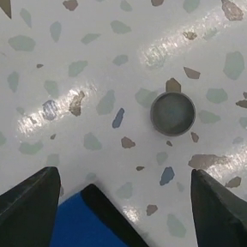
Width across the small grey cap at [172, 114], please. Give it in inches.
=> 1.3 in
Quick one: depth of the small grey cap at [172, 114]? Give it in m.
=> 0.252 m
